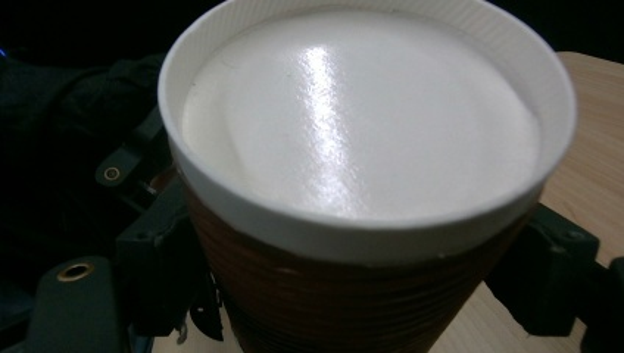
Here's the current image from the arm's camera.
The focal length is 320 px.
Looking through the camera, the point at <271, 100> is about 2.7 in away.
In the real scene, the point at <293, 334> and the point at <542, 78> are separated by 3.0 in, point to point.
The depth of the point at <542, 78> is 2.6 in.
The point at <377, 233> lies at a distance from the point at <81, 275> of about 2.3 in.
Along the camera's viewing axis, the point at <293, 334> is 2.6 in out.
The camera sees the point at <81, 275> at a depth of 2.4 in.
